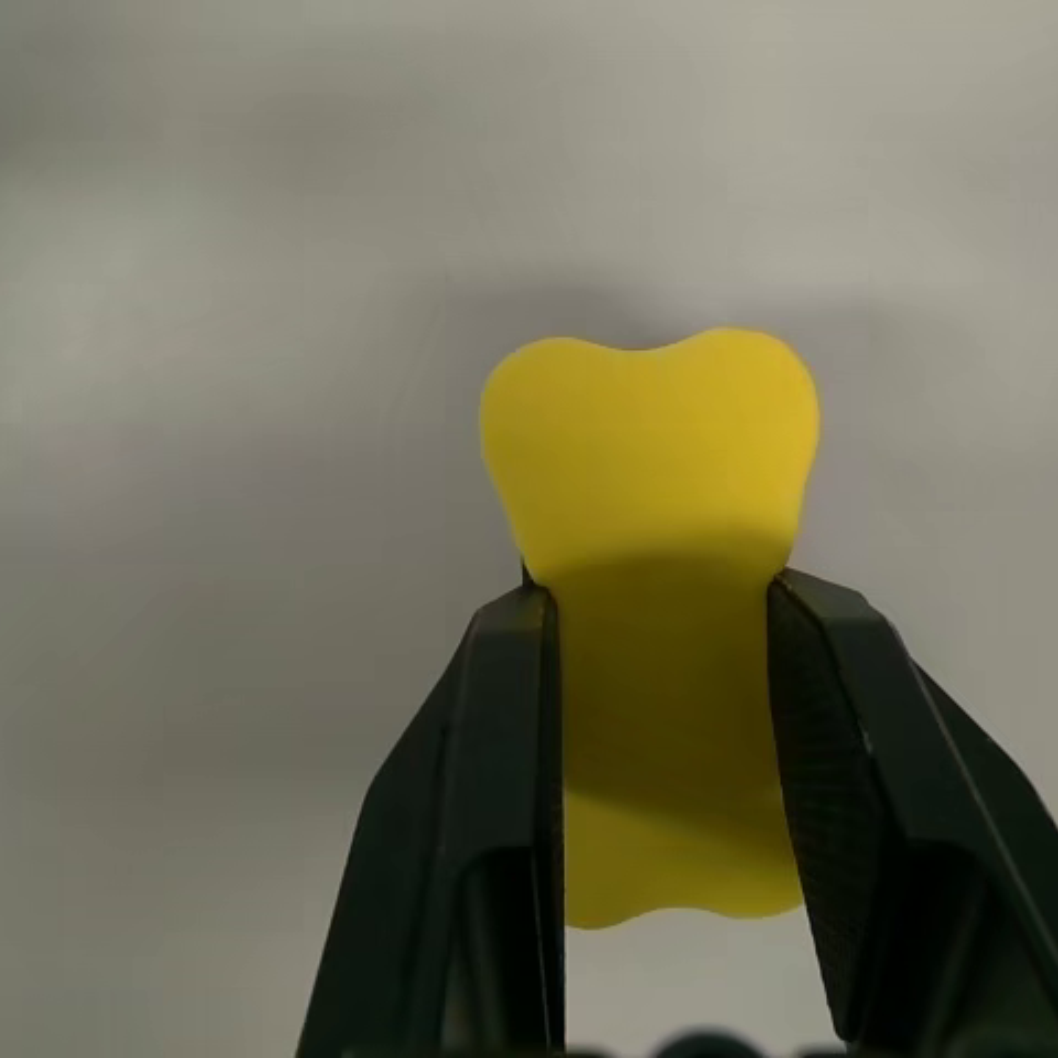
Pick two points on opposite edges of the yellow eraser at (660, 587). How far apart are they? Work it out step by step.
Actual size ≈ 6.0 cm
Edge pixels: (646, 351), (681, 906)
Size in the image = √((681 - 646)² + (906 - 351)²) = 556 px
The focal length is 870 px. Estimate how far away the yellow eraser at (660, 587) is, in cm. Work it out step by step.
Depth = focal length × actual size / size in the image = 870 × 6.0 / 556 = 9.4 cm
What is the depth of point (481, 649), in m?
0.07
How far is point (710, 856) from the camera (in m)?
0.09
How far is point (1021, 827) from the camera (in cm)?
6.3
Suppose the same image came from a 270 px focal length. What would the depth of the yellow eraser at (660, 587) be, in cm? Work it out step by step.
Depth = focal length × actual size / size in the image = 270 × 6.0 / 556 = 2.9 cm
